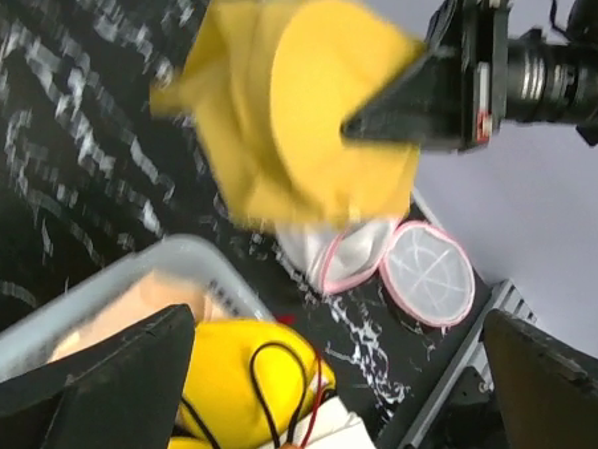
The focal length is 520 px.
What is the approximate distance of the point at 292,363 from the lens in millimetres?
416

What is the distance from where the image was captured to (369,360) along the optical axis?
63.6 cm

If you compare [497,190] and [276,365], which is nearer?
[276,365]

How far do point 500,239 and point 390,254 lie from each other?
0.799 ft

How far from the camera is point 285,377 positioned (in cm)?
41.0

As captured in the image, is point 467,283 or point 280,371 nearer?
point 280,371

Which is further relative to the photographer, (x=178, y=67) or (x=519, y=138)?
(x=519, y=138)

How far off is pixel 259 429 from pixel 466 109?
28.1 centimetres

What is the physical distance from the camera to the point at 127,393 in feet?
0.345

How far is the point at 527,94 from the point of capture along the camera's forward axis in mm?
343

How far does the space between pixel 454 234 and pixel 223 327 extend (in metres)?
0.603

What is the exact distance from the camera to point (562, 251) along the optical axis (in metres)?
0.789

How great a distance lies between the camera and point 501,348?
12.8 centimetres

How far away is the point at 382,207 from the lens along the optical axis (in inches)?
13.22

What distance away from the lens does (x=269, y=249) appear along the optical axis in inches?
24.47

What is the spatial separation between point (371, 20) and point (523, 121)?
131 millimetres

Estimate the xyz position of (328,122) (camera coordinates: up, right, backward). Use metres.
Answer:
(0.063, 0.019, -0.327)

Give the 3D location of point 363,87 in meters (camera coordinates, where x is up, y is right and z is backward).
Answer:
(0.090, 0.043, -0.341)

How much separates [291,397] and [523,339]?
0.323m

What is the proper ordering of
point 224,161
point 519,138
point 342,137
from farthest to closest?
point 519,138, point 342,137, point 224,161

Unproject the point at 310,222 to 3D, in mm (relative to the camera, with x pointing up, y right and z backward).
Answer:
(1, 8, -310)

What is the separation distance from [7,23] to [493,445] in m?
0.695

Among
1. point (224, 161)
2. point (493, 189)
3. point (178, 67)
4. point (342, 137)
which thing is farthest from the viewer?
point (493, 189)
